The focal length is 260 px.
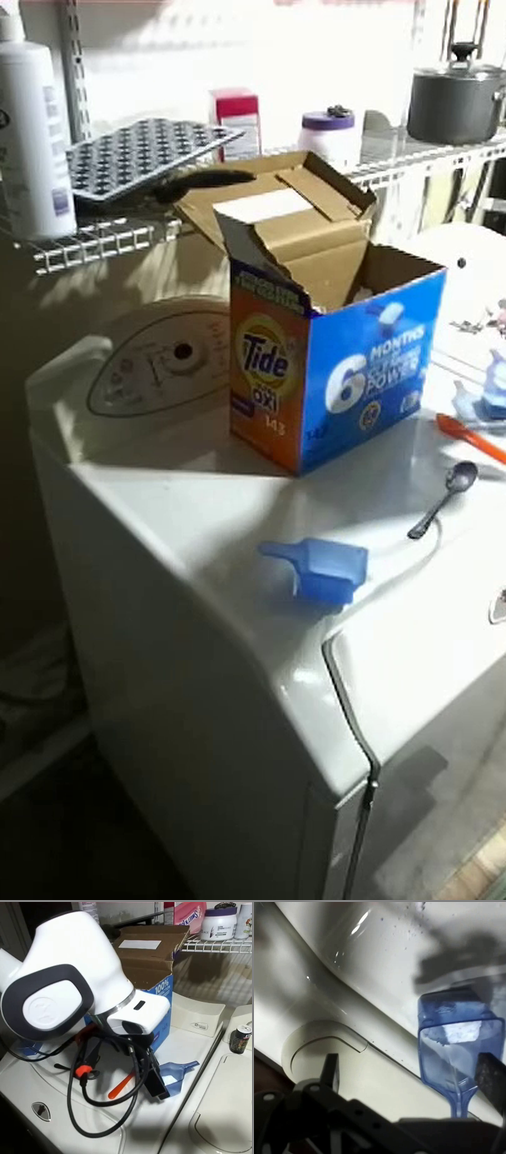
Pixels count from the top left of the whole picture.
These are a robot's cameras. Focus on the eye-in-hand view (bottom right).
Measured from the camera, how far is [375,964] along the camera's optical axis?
0.236 metres

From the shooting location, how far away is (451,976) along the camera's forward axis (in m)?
0.244

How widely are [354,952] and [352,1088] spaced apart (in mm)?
183

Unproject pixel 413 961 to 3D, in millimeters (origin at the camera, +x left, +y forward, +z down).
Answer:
(-30, 234, -59)

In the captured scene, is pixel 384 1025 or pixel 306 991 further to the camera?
pixel 384 1025

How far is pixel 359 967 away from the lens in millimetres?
238

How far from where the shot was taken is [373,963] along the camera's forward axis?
235 mm

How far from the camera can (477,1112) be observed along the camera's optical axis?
38.7 centimetres

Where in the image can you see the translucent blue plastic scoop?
[457,1052]

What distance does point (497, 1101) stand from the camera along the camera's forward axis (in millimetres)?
141

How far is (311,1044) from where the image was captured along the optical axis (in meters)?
0.286

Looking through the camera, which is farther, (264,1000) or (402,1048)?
(402,1048)

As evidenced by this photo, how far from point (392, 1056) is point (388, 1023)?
5.2 centimetres

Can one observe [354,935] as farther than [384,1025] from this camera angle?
No

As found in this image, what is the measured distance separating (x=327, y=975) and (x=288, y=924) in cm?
5.7

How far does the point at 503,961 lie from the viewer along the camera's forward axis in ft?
0.766

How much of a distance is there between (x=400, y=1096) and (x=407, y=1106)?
26 mm

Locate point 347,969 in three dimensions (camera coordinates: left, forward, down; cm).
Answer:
(3.0, 24.0, -5.5)
